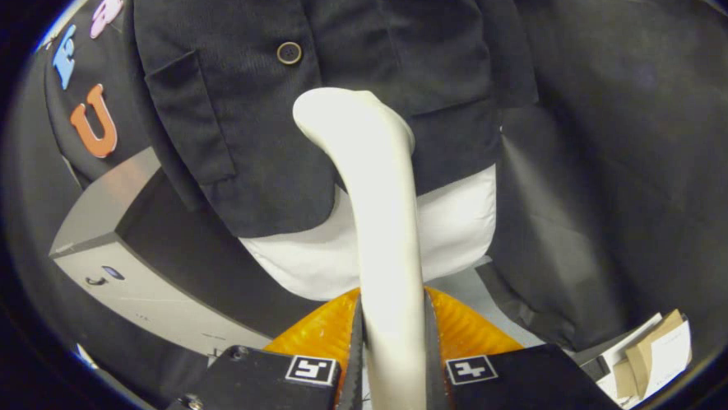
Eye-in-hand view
Q: The white shirt near (449, 230) is how far from the garment steamer near (379, 213), in metres?
A: Roughly 0.206 m.
Q: what is distance of the black jacket near (326, 32) to the camera
Measure in metres.
A: Roughly 0.170 m.
Q: What's the depth to the garment steamer near (379, 213), in metres?
A: Roughly 0.129 m.
